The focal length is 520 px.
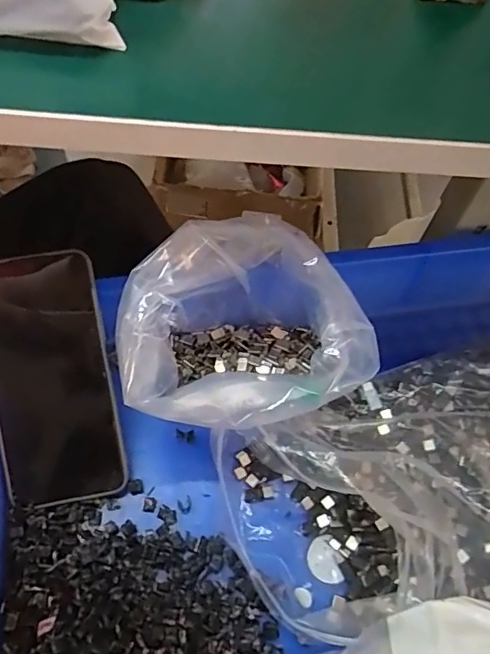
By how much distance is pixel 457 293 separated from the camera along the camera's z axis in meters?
0.440

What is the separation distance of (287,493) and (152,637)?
122 mm

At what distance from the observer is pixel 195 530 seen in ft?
1.135

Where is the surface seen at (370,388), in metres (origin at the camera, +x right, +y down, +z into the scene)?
(0.093, 0.046, 0.385)

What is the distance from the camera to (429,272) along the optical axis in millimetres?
414

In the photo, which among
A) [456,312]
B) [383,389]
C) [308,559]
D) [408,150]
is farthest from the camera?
[456,312]

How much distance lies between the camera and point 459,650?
0.245m

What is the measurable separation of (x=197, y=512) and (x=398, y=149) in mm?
259

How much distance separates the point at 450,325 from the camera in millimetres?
449

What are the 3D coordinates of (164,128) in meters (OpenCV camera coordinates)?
(-0.039, -0.096, 0.252)

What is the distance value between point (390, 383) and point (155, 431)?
177 mm

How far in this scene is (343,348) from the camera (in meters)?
0.328

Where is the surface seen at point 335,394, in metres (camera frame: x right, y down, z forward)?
(0.052, 0.039, 0.297)

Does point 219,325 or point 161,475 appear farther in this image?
point 219,325

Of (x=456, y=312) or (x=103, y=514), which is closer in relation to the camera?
(x=103, y=514)

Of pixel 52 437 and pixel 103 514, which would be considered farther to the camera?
pixel 52 437

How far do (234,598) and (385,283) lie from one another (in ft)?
0.833

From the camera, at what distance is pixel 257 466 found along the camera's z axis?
0.366 m

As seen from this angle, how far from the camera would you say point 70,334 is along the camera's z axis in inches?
21.50

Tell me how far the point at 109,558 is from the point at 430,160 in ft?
0.984

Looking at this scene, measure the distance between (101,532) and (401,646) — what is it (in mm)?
193

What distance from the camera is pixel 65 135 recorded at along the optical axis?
256 millimetres

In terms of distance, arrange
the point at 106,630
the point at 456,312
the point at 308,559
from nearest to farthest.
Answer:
the point at 106,630 → the point at 308,559 → the point at 456,312
